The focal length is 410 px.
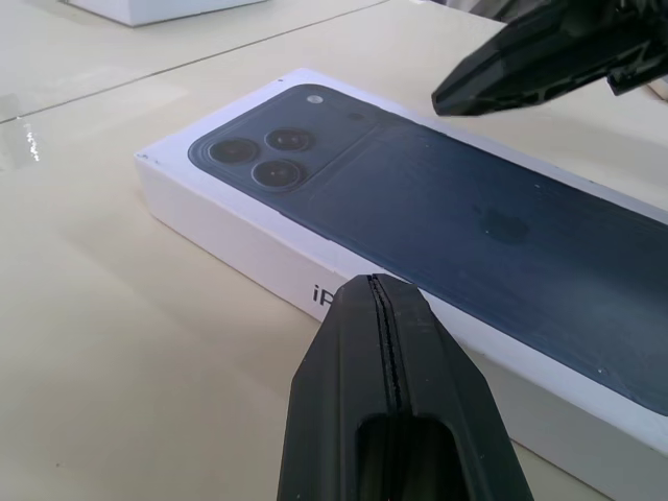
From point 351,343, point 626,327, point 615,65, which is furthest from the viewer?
point 615,65

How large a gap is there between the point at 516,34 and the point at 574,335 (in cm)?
11.5

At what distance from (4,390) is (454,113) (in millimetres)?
183

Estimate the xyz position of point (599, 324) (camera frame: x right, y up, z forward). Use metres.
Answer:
(0.069, -0.019, 0.106)

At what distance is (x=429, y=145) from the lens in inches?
6.35

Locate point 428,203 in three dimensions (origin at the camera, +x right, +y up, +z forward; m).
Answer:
(0.030, 0.016, 0.134)

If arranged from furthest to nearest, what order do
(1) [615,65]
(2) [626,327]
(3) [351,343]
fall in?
(1) [615,65]
(2) [626,327]
(3) [351,343]

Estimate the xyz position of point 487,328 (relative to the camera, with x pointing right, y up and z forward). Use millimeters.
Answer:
(37, -18, 100)

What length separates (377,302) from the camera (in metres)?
0.079

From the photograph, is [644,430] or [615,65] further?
[615,65]

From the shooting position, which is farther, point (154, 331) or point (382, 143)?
point (382, 143)

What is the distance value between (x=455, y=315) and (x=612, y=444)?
0.044 meters

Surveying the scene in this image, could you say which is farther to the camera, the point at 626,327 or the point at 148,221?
the point at 148,221

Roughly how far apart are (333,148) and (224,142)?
39 mm

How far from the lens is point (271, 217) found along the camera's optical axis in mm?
122

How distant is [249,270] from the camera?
134mm

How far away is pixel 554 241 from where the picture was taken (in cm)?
12.8

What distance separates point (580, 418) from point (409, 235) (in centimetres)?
6.1

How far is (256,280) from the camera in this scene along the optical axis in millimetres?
136

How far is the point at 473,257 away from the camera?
11.8 cm

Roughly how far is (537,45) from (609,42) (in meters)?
0.022

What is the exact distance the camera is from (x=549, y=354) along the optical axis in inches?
3.86

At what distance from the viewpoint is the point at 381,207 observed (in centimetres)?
12.9
